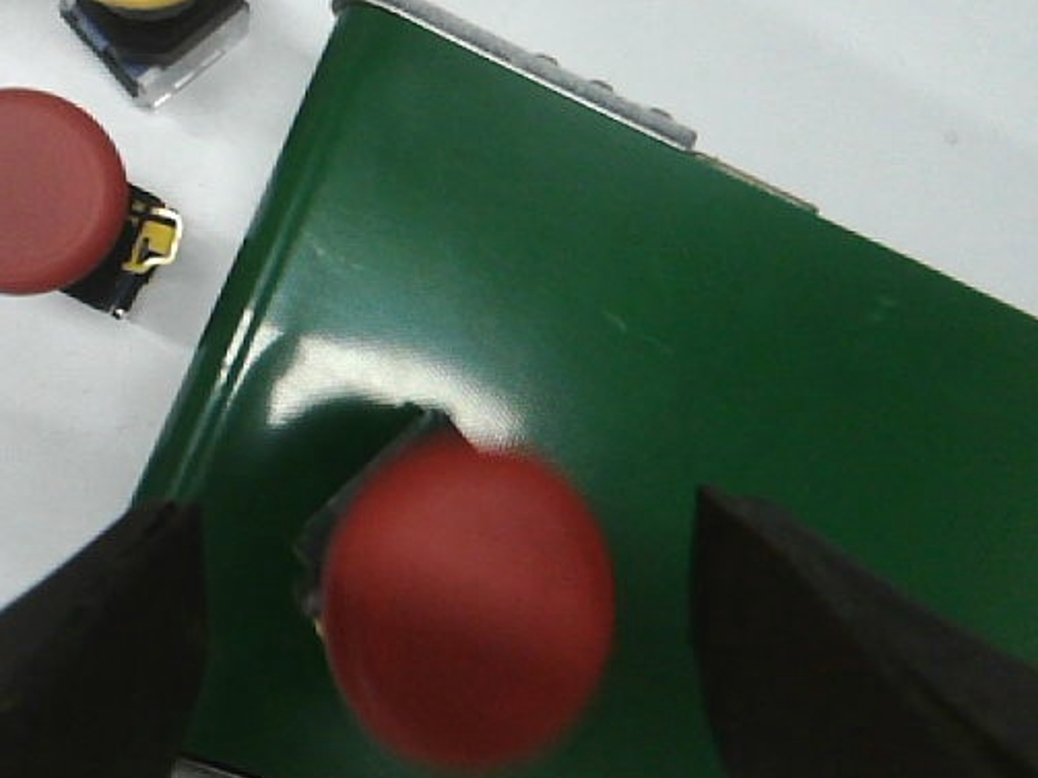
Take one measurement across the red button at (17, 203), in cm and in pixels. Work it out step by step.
True span ≈ 3.7 cm
Endpoints: (17, 89), (17, 292)
Span in the image = 292 - 89 = 203 px
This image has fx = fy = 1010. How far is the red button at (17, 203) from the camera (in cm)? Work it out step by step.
Depth = focal length * true span / span in the image = 1010 * 3.7 / 203 = 18.4 cm
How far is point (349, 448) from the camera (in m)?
0.202
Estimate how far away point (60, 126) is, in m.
0.187
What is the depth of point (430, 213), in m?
0.206
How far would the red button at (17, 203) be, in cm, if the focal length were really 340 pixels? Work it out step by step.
Depth = focal length * true span / span in the image = 340 * 3.7 / 203 = 6.2 cm
